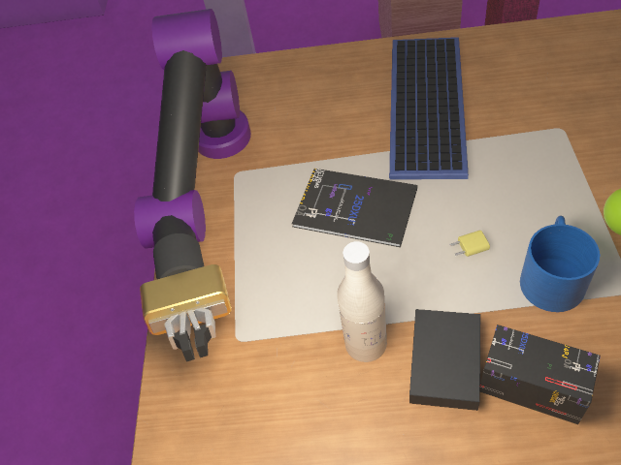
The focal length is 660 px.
Query: What's the depth to the keyboard at (x=427, y=110) (centimeters)? Just the number.
Result: 118.0
Query: How much distance separates the camera from the box at (x=539, y=374) (centimeters)? Just the number.
Result: 80.6
Query: Distance of the bottle at (x=362, y=306) from the lens (centimeters)? Just the number.
Result: 80.4
Query: Which has the lower depth value, the spot at pixel (x=72, y=115) or the book at (x=356, y=206)?
Result: book at (x=356, y=206)
